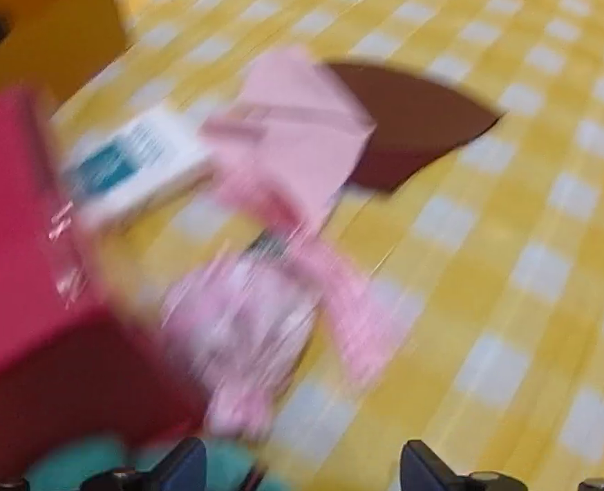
Pixel column 336, row 36 sits 36.4 centimeters from the camera.
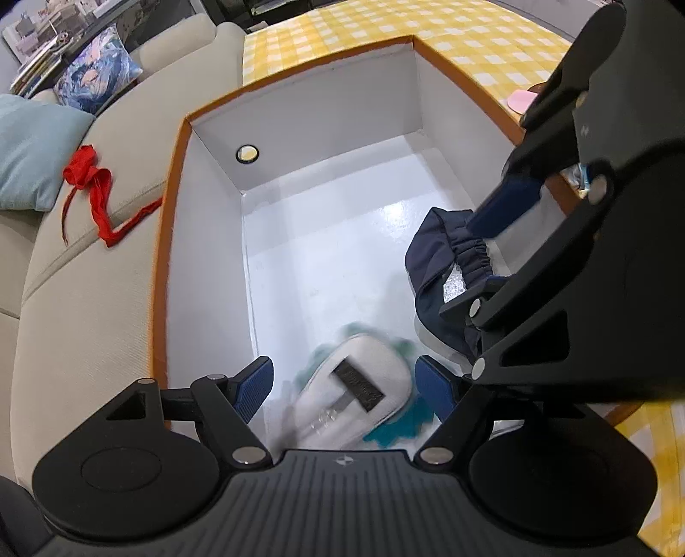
Pixel column 152, row 305 sits 14.0 centimeters from the camera.
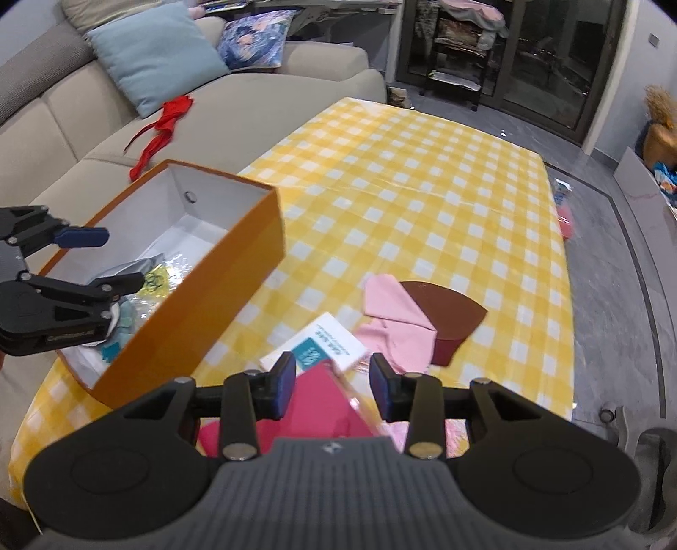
Pixel column 516, row 113 sits 192.8 centimeters from the camera.
